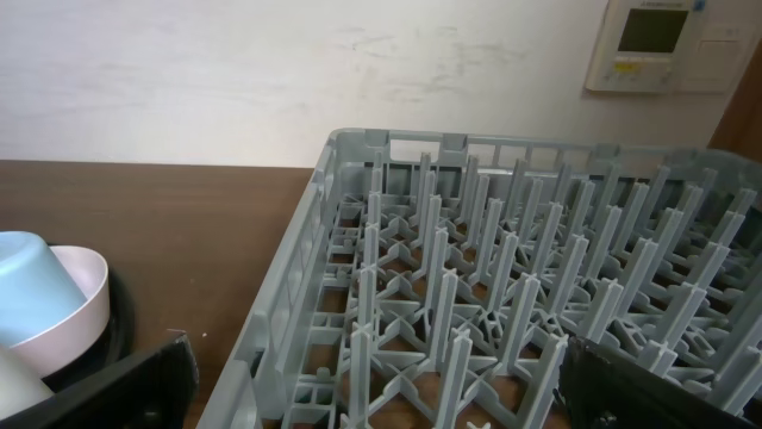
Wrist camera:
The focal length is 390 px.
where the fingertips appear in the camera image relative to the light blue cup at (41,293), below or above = below
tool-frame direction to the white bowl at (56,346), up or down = down
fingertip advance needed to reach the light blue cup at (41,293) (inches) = 5.5
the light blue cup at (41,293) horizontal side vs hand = left
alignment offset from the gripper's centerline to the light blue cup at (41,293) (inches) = left by 9.0, down by 3.4
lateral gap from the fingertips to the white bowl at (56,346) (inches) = left by 8.7
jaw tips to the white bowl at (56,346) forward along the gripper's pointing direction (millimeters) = 128
